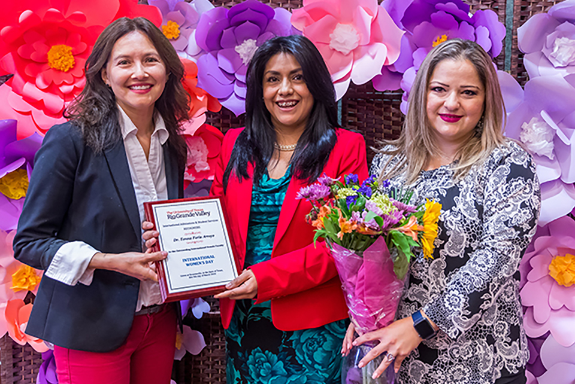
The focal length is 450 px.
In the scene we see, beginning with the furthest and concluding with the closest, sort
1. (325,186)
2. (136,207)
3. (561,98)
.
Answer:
(561,98) → (136,207) → (325,186)

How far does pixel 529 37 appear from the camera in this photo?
2.01 metres

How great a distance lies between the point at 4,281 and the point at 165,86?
1.29 meters

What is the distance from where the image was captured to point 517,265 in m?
1.40

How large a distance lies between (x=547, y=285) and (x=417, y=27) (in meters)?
1.32

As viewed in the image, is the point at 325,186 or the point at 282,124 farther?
the point at 282,124

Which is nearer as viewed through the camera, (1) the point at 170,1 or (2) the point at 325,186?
(2) the point at 325,186

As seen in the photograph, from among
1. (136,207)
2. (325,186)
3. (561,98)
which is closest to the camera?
(325,186)

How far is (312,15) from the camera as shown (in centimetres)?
207

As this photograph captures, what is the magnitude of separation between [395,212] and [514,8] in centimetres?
153

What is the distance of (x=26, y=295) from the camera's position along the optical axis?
226 centimetres

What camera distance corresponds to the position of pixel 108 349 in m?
1.56

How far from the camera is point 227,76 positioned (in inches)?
86.4

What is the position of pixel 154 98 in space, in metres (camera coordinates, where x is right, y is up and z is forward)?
(-0.49, 0.35, 1.66)

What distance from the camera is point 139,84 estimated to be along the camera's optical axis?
63.7 inches

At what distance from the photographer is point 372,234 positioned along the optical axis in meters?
1.23

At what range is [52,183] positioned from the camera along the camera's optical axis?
148cm

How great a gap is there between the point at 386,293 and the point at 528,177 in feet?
1.87

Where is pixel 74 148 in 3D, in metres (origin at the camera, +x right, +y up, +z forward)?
(-0.72, 0.15, 1.52)

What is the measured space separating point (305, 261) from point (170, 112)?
32.3 inches

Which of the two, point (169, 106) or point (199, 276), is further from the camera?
point (169, 106)

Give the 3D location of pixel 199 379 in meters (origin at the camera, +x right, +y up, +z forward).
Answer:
(-0.48, -1.03, 2.46)

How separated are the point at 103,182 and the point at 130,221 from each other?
0.53 ft
